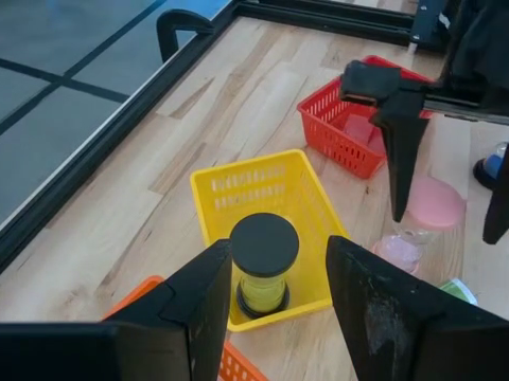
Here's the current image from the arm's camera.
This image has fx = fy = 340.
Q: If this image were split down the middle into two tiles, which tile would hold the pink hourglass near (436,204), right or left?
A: right
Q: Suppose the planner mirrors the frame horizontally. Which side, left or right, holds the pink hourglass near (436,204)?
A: left
